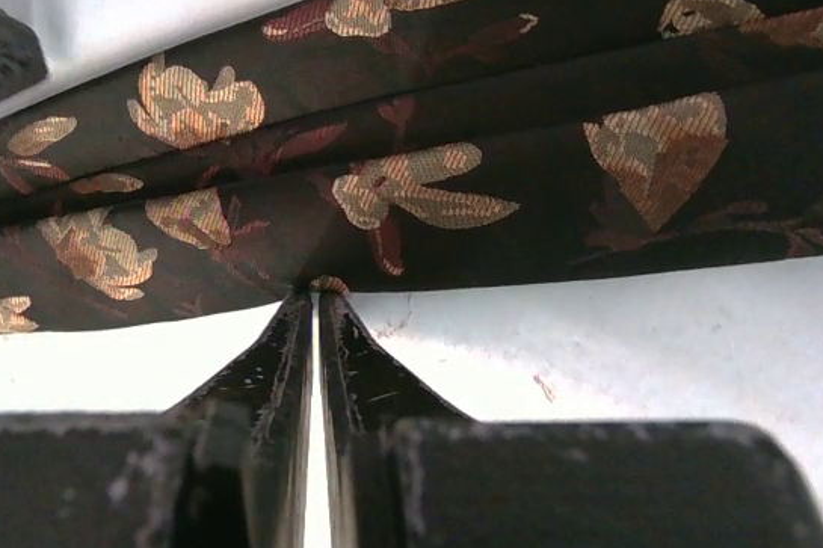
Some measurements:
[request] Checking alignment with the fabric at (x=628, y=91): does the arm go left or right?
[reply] right
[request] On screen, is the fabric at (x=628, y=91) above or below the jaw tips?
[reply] above
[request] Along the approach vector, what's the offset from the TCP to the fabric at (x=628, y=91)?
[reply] 0.010 meters
